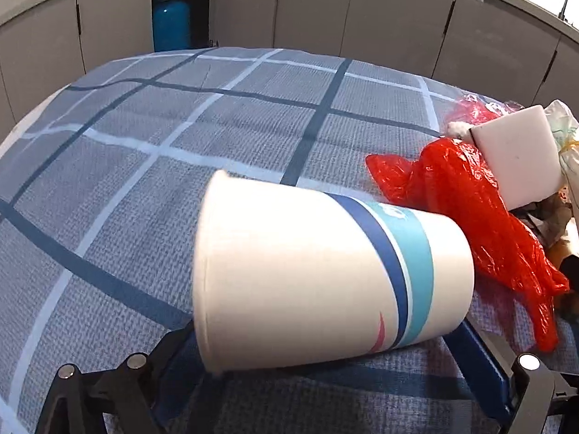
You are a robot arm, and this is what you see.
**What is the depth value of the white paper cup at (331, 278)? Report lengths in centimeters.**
About 7.2 cm.

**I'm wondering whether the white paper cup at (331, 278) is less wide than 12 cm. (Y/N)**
Y.

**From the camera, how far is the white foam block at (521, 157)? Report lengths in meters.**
About 0.142 m.

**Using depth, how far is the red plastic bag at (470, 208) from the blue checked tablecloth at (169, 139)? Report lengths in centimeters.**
About 21.1 cm.

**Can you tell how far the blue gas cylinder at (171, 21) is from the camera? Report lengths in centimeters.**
About 107.3 cm.

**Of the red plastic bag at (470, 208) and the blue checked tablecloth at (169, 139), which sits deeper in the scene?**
The blue checked tablecloth.

